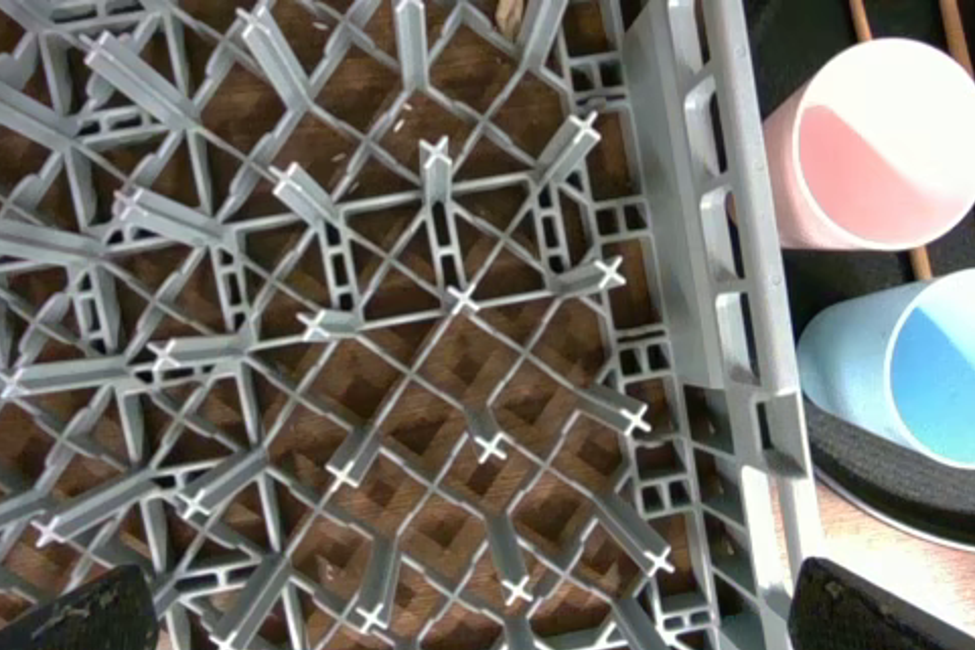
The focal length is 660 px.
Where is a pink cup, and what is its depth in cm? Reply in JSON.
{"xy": [878, 132], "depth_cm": 26.1}
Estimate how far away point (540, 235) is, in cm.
30.9
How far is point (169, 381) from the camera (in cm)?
30.6
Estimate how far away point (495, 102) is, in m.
0.304
